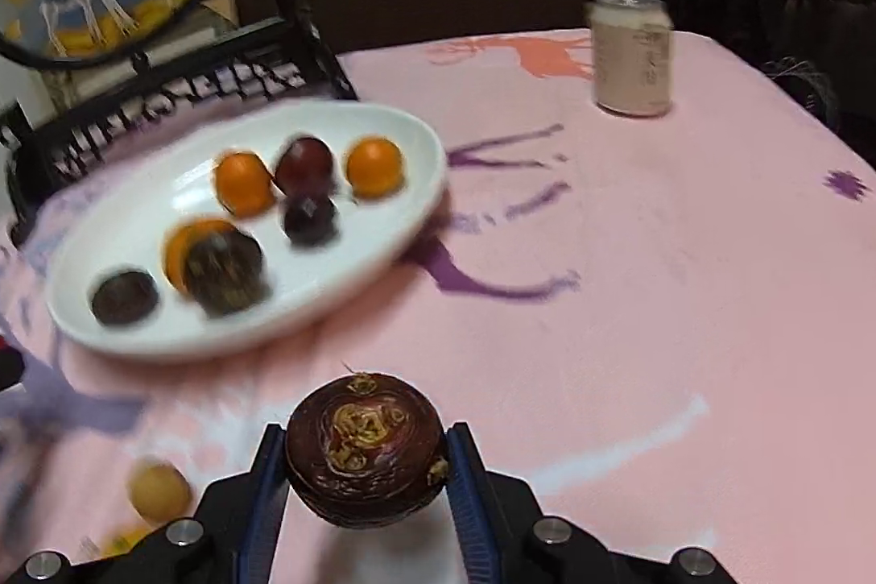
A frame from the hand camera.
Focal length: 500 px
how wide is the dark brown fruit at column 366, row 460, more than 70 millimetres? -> no
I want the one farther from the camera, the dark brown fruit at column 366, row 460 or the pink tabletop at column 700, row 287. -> The pink tabletop is further away.
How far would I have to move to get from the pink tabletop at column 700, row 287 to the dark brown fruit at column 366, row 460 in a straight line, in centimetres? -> Estimated: 17.8 centimetres.
